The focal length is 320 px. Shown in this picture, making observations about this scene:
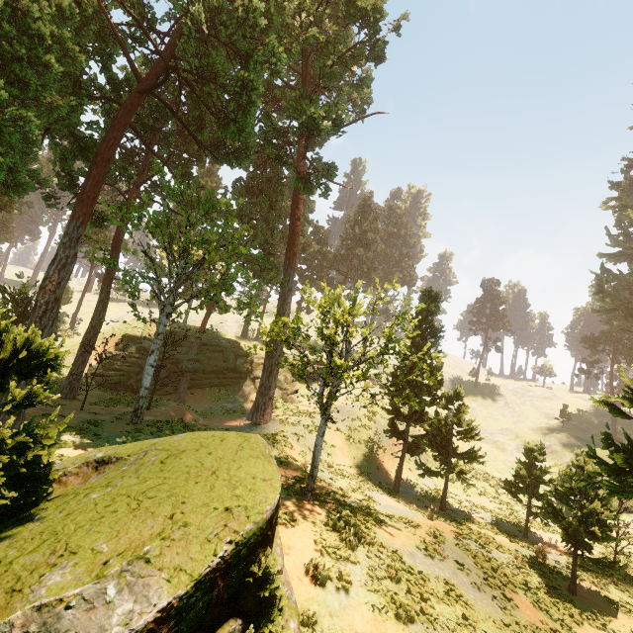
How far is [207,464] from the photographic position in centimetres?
641

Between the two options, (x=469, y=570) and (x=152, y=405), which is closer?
(x=469, y=570)

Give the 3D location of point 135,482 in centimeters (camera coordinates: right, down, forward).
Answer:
(-332, 305, 582)

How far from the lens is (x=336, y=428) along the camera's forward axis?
93.3 ft

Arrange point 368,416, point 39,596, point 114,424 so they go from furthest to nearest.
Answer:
1. point 368,416
2. point 114,424
3. point 39,596

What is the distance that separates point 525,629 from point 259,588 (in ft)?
39.2

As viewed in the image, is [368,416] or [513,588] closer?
[513,588]

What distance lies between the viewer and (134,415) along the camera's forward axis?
20.1 metres

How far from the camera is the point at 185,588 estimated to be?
4203mm

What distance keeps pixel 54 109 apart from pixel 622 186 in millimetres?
67547

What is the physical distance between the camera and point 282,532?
35.2ft

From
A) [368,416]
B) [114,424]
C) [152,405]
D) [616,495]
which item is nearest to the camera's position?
[616,495]

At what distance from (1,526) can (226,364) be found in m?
30.9

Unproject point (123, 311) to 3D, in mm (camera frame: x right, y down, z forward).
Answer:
(-39864, -1121, 65250)

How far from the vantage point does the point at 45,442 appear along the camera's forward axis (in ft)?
16.7

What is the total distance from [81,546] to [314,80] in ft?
126

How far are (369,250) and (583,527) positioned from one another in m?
46.4

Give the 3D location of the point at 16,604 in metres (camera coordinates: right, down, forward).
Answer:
(-3.40, 3.26, 3.58)

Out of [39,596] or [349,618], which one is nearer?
[39,596]

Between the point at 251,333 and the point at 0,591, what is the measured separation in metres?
60.8

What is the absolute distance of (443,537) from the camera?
1488 centimetres

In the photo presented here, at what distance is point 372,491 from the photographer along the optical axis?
2089cm

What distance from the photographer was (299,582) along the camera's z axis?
912 cm
